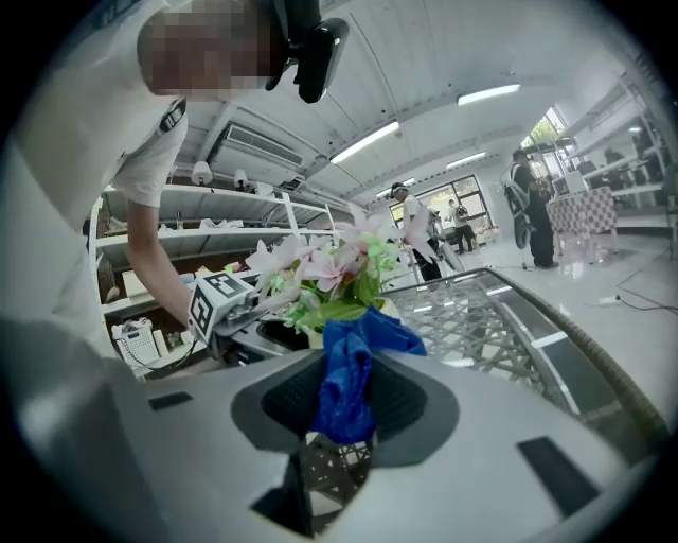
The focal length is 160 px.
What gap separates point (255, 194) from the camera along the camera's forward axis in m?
1.76

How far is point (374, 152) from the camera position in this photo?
2.92 metres

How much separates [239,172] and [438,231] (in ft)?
7.65

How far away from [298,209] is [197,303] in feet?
7.95

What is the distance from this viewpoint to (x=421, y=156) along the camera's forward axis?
3.37m

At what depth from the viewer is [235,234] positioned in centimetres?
137.5

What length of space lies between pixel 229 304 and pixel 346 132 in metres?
3.07

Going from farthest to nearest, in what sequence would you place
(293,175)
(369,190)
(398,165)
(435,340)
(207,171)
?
(369,190) → (398,165) → (293,175) → (207,171) → (435,340)

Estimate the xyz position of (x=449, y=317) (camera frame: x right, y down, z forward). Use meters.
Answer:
(0.190, 0.089, 0.253)

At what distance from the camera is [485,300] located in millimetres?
243

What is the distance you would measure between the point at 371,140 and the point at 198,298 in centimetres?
281.6

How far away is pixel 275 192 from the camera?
8.662 ft

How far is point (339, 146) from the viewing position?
2526mm

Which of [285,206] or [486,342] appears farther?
[285,206]

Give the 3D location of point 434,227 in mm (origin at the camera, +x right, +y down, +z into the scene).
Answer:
(962, -430, 1551)

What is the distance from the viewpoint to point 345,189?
427.7 cm

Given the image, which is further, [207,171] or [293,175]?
[293,175]
